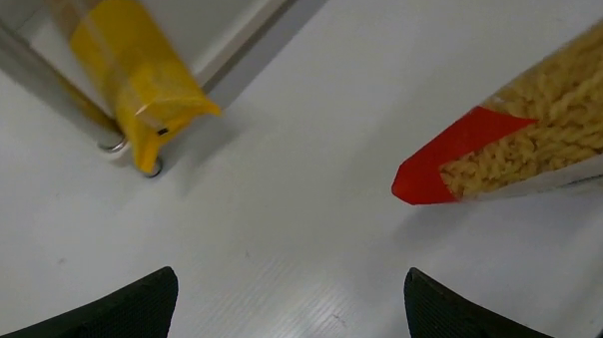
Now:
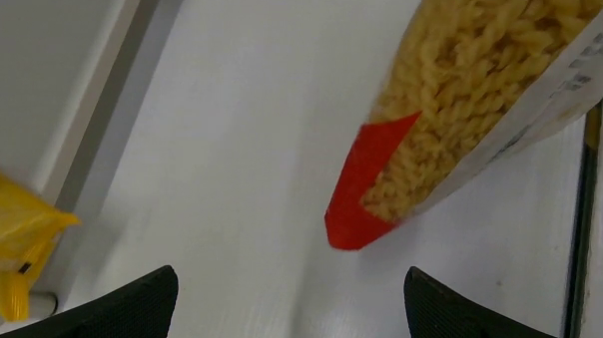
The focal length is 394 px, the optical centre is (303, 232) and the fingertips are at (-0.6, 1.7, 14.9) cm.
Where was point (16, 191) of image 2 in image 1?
[180, 67]
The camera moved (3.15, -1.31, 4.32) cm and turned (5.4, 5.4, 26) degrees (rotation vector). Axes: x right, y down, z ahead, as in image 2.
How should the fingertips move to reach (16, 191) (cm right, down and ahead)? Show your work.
Same point in image 1: (180, 67)
Lens distortion: small
Corrected for the turn = (180, 67) rotated by (-5.4, -5.4, -26) degrees = (90, 181)
Shift in x = 90 - 16 = 74 px
Pixels from centre = 90 - 303 = -213 px
Depth = (focal length · move right - pixels from centre · move ahead) / shift = (394 · 3.15 - (-213) · 4.32) / 74 = (1241.1 - (-920.16)) / 74 = 2161.26 / 74 = 29.2 cm
Right of the camera ≈ -21.6 cm
Down from the camera ≈ -3.0 cm
From the fingertips = (right, down, depth) - fingertips = (-21.6, -3.0, 29.2) - (-0.6, 1.7, 14.9) = (-21.0, -4.7, 14.3) cm
Between the fingers? no
